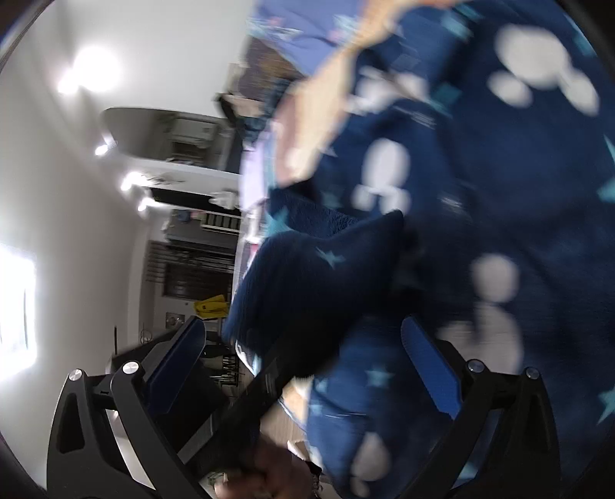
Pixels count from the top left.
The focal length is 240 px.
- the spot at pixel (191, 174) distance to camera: 276.4 centimetres.
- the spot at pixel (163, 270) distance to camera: 419.9 centimetres.
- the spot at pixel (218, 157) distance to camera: 336.7 centimetres.
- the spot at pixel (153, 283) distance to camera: 408.1 centimetres.
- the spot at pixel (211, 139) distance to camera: 332.3 centimetres.
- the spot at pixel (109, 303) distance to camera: 288.3 centimetres.
